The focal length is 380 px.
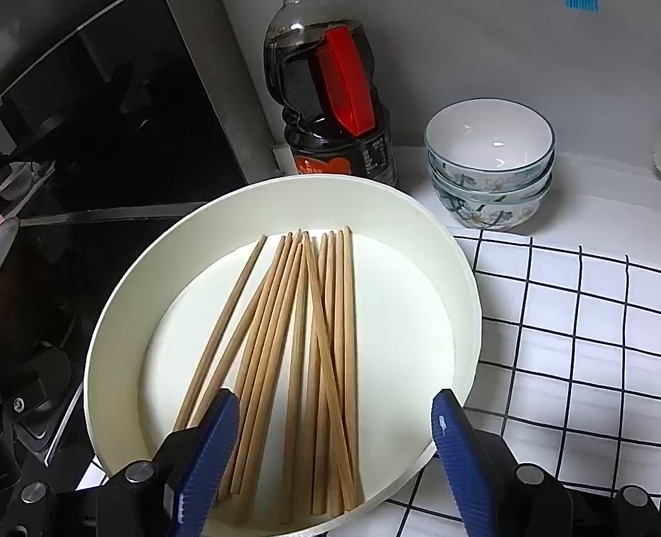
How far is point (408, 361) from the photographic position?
256 millimetres

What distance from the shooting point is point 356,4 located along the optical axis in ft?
1.020

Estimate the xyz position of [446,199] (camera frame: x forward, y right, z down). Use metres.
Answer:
(0.330, 0.103, -0.063)

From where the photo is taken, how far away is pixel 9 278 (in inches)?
11.04

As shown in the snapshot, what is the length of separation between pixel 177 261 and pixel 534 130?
1.141 feet

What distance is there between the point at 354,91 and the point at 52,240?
2.123 ft

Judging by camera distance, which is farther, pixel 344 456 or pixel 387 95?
pixel 387 95

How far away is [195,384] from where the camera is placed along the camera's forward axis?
277 mm

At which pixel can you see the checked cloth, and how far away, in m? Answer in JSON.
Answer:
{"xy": [631, 359], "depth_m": 0.230}

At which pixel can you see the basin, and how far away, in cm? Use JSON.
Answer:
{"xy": [457, 284], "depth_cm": 24.0}

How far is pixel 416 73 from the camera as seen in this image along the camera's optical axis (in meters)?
0.350

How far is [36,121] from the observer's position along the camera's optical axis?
1.460 ft

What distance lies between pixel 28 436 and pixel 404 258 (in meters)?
0.453

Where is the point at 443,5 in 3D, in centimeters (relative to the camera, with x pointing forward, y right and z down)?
(28.4, 10.2, -25.0)

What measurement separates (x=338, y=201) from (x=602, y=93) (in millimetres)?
291

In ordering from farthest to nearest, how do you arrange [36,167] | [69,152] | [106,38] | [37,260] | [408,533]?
[36,167]
[69,152]
[37,260]
[106,38]
[408,533]

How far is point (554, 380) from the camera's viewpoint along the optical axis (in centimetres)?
24.1

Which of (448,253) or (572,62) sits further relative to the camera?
(572,62)

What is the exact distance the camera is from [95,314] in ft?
1.284
